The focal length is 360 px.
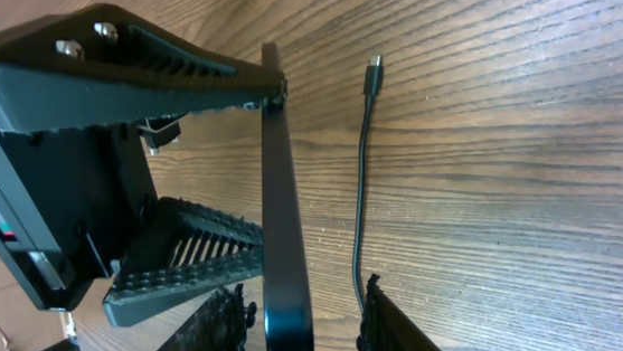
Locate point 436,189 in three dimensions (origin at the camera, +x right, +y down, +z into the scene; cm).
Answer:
(8.6, 1.0, 25.0)

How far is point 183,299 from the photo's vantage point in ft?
0.51

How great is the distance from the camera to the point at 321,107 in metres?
0.29

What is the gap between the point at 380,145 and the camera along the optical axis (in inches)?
10.49

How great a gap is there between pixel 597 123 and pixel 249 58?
0.26m

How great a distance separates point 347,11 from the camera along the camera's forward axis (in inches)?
10.24

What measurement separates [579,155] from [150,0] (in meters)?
0.41

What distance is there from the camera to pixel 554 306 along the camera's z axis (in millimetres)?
222

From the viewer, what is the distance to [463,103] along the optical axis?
0.748 feet

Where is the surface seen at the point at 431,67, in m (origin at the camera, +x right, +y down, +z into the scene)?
(0.077, -0.070, 0.235)

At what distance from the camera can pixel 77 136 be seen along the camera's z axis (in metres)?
0.13

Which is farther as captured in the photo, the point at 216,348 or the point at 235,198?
the point at 235,198

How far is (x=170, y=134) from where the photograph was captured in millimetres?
216

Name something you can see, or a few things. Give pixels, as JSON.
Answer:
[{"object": "long thin black charger cable", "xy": [359, 200]}]

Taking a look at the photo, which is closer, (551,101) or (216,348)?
(216,348)

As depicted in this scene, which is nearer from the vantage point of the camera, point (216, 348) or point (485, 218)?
point (216, 348)

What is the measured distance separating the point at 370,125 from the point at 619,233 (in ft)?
0.52

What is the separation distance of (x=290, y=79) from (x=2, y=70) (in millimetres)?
227
